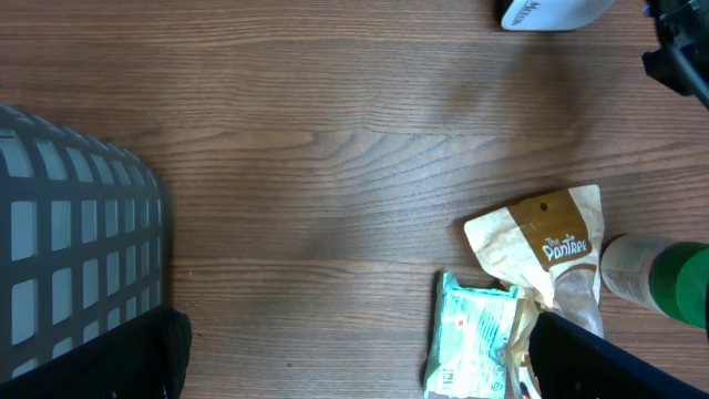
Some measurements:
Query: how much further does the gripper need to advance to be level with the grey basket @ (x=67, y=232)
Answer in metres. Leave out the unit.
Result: 0.086
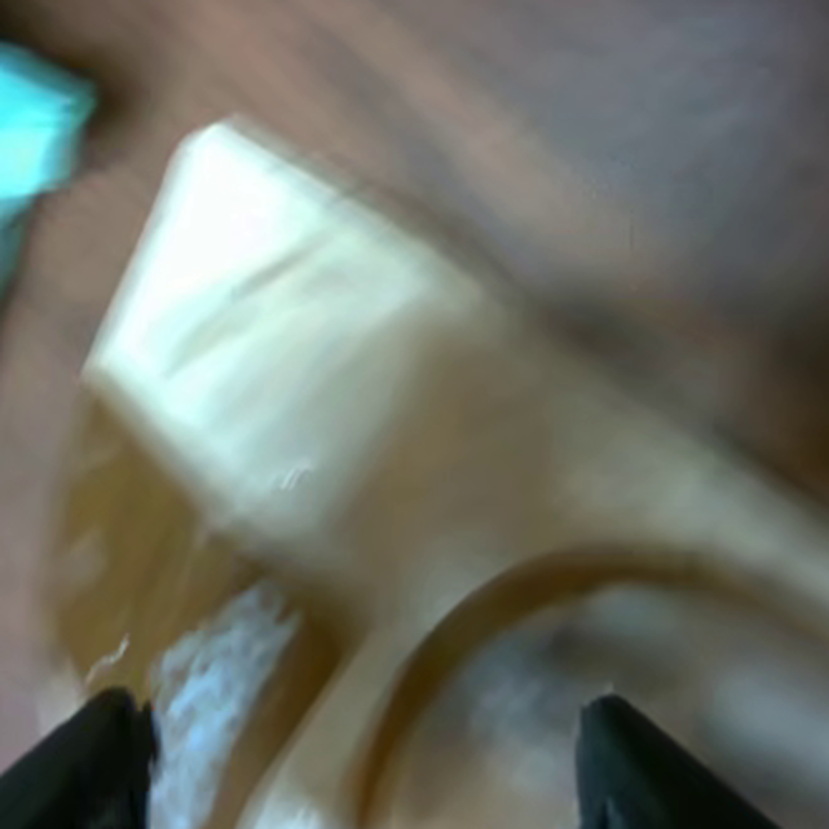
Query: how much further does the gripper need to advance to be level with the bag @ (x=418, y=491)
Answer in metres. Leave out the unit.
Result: 0.032
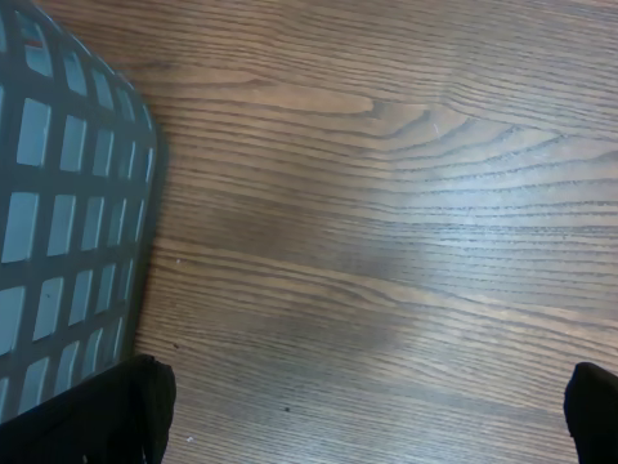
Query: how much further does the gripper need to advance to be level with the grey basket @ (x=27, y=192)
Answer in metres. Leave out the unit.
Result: 0.074
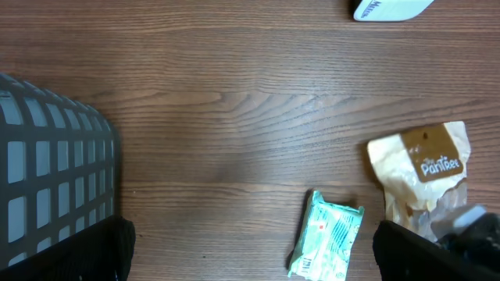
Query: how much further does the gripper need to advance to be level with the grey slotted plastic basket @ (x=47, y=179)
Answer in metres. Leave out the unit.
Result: 0.079
